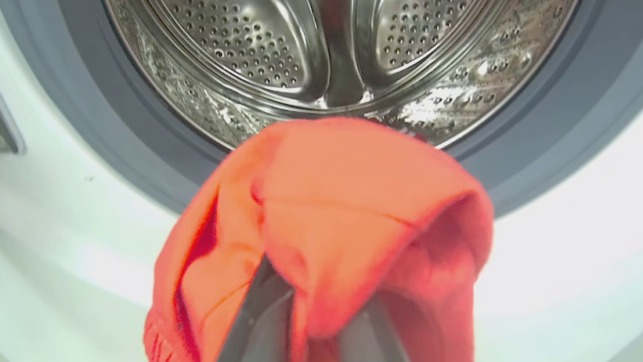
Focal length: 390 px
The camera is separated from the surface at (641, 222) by 26.0 cm.
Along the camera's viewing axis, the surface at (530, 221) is 27.7 cm out.
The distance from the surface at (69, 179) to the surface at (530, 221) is 31.3 cm.
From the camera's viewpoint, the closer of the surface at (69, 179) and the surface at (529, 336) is the surface at (69, 179).
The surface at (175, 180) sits 24.2 cm from the camera.
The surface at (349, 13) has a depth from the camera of 54.6 cm.
